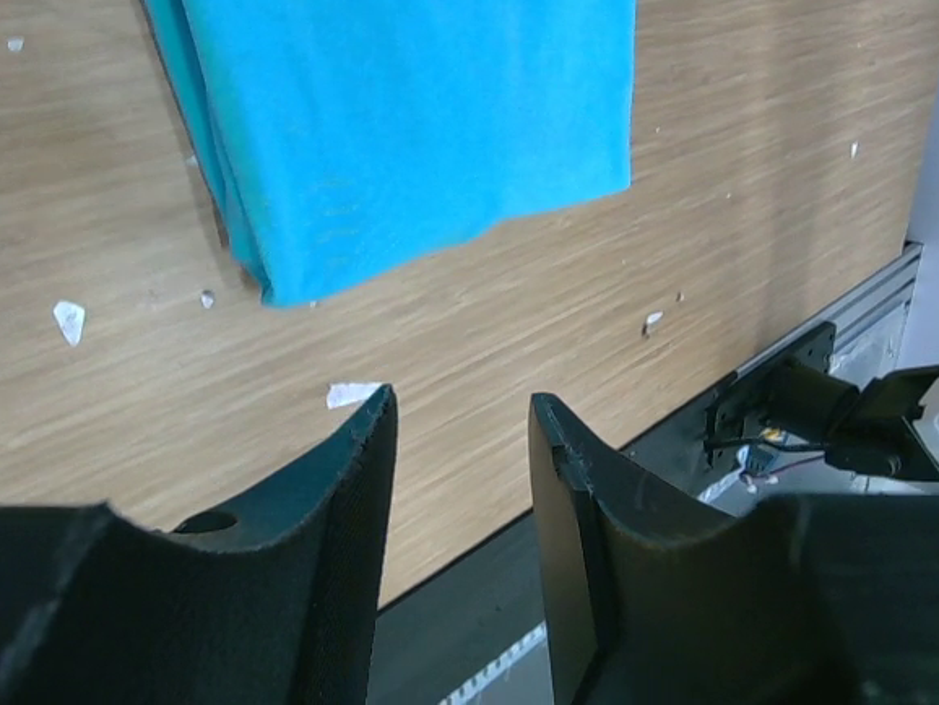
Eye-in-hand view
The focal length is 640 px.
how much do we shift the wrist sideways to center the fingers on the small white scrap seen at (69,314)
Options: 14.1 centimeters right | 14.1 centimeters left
14.1 centimeters left
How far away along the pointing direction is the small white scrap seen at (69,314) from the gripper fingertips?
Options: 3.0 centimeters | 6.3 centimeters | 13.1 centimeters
6.3 centimeters
